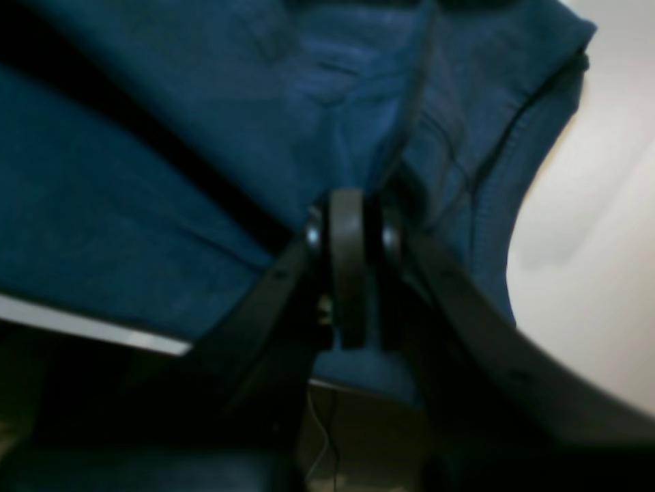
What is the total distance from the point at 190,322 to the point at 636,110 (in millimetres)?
276

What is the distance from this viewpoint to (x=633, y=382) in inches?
8.85

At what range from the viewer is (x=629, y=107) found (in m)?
0.210

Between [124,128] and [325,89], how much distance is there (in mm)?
83

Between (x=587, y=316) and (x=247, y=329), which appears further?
(x=587, y=316)

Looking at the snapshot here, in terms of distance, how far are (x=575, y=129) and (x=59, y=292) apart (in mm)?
265

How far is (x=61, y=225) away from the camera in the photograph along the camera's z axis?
15.3 cm

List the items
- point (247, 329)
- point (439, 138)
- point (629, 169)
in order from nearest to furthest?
1. point (247, 329)
2. point (439, 138)
3. point (629, 169)

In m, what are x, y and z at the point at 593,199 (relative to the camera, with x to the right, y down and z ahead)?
(0.160, -0.028, 0.209)

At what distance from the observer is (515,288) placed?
0.204 meters

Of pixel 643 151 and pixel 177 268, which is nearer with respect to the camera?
pixel 177 268

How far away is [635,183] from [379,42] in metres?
0.183

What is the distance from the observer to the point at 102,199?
0.155 m

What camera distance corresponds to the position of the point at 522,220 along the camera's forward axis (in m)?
0.202

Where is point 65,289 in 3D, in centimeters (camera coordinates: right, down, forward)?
(-9.8, 1.6, 15.2)

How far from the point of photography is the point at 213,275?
0.528 ft

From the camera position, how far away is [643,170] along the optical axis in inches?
8.45
